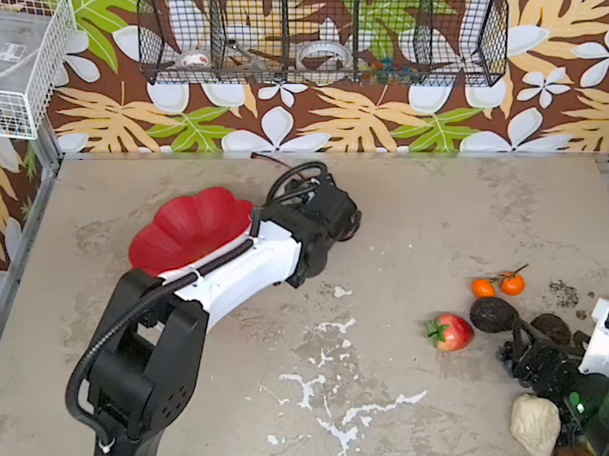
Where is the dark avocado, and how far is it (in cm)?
(492, 315), 94.3 cm
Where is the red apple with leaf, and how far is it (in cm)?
(448, 333), 93.1 cm
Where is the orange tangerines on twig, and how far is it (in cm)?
(511, 283), 101.2 cm
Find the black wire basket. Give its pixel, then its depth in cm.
(376, 20), 99.3 cm
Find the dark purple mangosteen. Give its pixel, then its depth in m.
(551, 324), 0.932 m
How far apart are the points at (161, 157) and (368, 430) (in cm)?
71.4
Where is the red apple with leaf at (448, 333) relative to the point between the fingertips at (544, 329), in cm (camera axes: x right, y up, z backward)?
-9.9, -3.0, -12.7
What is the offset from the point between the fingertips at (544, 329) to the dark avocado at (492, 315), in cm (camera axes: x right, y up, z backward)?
-2.7, -0.4, -13.9
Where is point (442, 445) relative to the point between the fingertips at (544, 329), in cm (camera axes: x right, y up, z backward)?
-12.2, -18.3, -6.7
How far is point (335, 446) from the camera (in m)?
0.865
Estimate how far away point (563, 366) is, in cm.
69.6
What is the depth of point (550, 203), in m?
1.169
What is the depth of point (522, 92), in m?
1.140
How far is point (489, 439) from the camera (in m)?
0.872
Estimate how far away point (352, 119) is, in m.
1.192
